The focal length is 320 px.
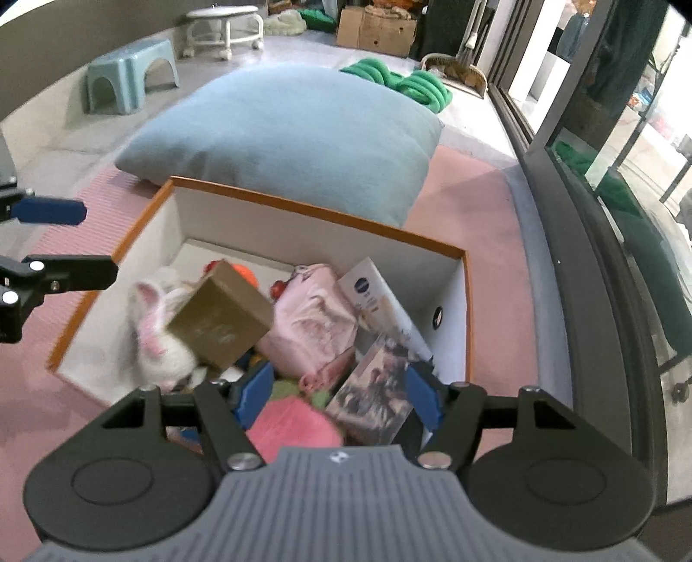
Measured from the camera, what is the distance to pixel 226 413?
0.237ft

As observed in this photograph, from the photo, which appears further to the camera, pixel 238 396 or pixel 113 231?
pixel 113 231

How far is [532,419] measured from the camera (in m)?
0.063

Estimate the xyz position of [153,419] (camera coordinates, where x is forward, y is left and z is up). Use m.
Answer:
(0.063, 0.046, -0.034)

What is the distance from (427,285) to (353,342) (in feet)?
0.284

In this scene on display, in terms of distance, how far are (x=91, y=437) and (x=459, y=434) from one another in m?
0.086

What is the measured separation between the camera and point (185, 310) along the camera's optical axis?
0.597ft

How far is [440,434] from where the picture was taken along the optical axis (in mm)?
63

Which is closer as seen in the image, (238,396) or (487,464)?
(487,464)

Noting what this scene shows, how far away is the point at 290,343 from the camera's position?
8.77 inches

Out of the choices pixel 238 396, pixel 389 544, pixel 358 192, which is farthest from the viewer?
pixel 358 192

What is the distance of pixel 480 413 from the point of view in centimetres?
7.1

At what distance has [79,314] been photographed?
6.15 inches

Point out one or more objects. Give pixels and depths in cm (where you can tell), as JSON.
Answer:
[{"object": "orange-rimmed container", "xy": [320, 213], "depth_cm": 25.1}, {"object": "white bunny plush", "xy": [158, 333]}, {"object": "white round stool", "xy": [225, 26]}, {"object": "pink mat", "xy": [471, 202]}, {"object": "pale floor", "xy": [63, 167]}, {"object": "blue cushion", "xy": [294, 129]}]

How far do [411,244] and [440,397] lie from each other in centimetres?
17.9

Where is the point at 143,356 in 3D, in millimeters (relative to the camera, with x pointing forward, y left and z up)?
(181, 134, -49)

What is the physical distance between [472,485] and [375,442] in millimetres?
183

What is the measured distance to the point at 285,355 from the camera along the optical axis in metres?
0.222
